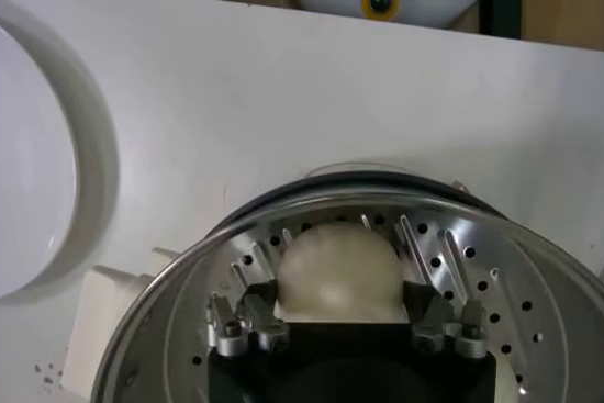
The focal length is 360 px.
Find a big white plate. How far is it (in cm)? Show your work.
Position in the image: (22, 163)
Edge pixels: (21, 48), (21, 287)
Size in the image = 287 - 48 = 239 px
Actual size ≈ 25.1 cm
Distance from the camera = focal length × actual size / size in the image = 360 × 25.1 / 239 = 37.8 cm
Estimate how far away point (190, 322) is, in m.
0.253
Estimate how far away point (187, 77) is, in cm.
36.2
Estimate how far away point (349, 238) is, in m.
0.231
